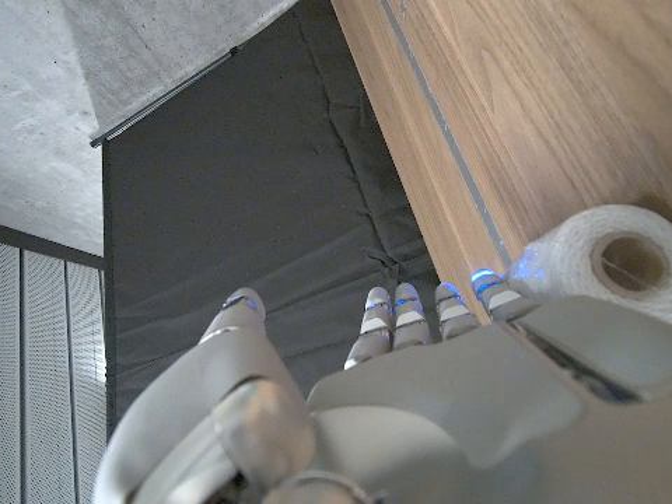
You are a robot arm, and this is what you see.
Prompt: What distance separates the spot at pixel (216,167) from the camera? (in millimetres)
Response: approximately 869 millimetres

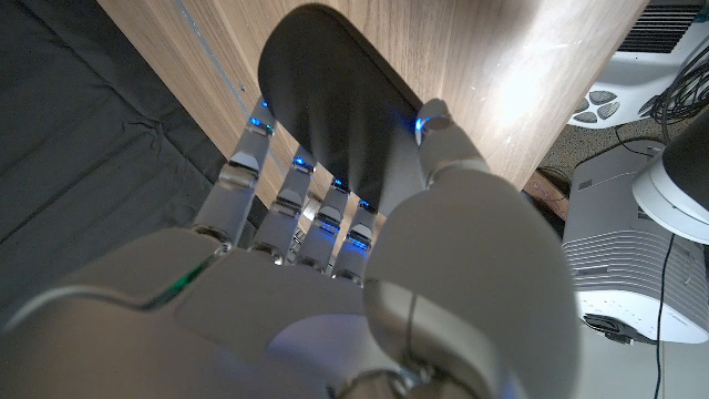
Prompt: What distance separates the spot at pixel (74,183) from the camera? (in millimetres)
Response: approximately 583 millimetres

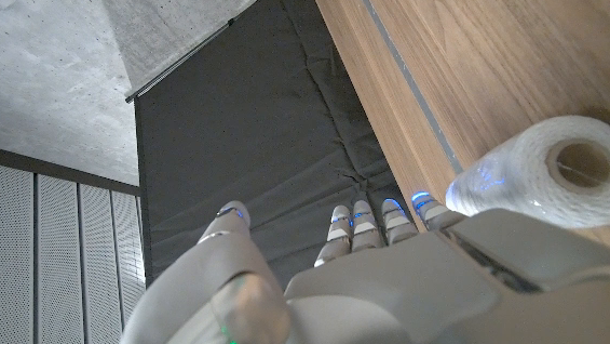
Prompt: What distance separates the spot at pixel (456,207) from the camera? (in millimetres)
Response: approximately 184 millimetres

